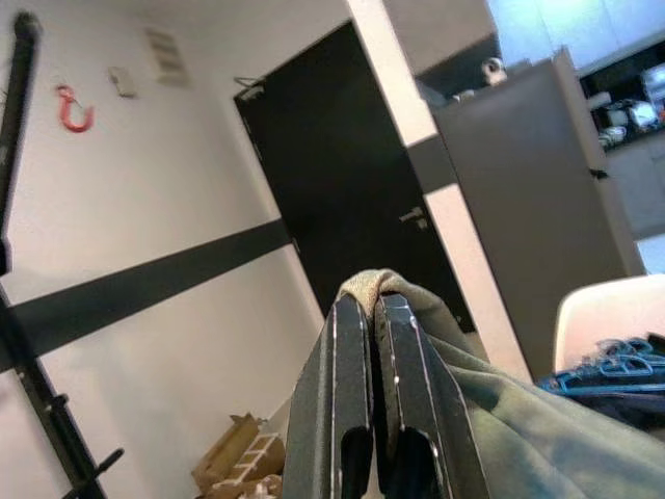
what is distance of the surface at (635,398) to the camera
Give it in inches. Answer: 28 inches.
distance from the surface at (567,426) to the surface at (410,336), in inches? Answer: 2 inches.
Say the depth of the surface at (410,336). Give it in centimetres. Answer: 8 centimetres.
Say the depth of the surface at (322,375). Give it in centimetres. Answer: 8 centimetres.
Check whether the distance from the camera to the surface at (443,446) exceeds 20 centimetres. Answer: No.
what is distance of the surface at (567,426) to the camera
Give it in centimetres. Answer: 10 centimetres.
